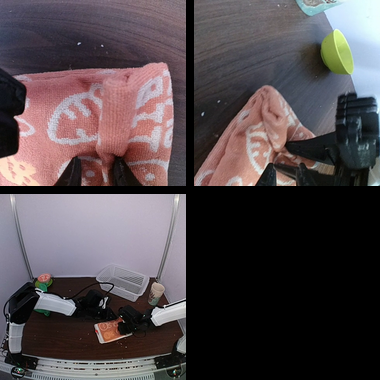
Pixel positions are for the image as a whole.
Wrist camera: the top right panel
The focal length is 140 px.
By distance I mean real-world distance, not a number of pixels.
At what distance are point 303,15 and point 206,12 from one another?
22.7cm

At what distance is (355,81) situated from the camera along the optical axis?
0.519 metres

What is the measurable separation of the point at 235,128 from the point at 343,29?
494 millimetres

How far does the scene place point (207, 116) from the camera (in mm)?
117

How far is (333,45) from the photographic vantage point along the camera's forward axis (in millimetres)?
256

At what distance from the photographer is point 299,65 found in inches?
9.31

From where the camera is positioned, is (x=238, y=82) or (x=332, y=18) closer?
(x=238, y=82)

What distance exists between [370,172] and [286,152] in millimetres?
103

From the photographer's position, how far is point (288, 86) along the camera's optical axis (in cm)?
20.8

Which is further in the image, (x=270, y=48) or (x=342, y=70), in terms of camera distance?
(x=342, y=70)

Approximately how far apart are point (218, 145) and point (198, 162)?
0.091 ft

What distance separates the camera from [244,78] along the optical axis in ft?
0.506

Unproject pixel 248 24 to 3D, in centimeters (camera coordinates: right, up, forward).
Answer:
(-5.3, 9.8, 17.1)

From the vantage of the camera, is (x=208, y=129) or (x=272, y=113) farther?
(x=272, y=113)

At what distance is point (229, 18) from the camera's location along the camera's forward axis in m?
0.150

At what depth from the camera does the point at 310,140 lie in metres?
0.150

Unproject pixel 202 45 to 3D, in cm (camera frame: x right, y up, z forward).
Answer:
(-9.0, 5.1, 12.1)
